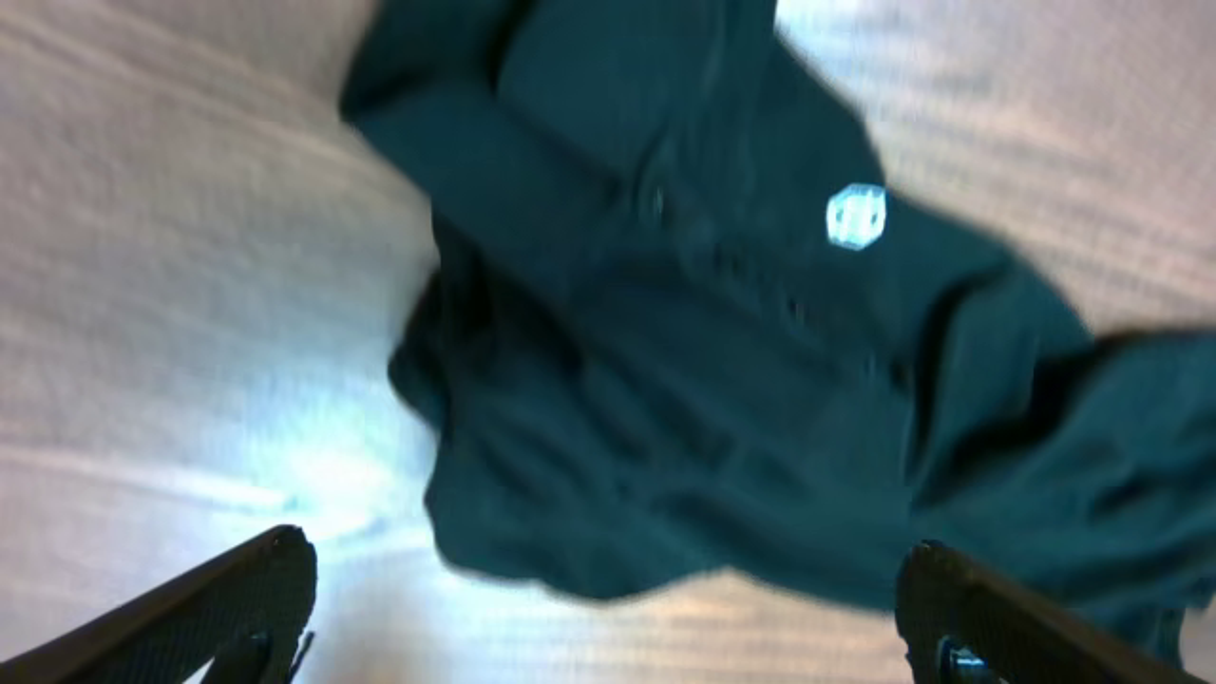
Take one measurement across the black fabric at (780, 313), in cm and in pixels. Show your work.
Actual size ≈ 22.7 cm
Opposite edges: (752, 574), (806, 75)
Size in the image = √((806 - 752)² + (574 - 75)²) = 502 px
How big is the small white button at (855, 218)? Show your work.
Actual size ≈ 2.8 cm
Opposite edges: (855, 185), (855, 249)
Size in the image = 249 - 185 = 64 px
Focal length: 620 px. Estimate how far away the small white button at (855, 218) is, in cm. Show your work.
Distance from the camera = focal length · actual size / size in the image = 620 · 2.8 / 64 = 27.1 cm
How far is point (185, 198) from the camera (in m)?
0.215
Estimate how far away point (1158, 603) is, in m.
0.376
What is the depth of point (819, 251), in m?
0.264
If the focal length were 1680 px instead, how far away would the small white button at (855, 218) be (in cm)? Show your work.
Distance from the camera = focal length · actual size / size in the image = 1680 · 2.8 / 64 = 73.5 cm
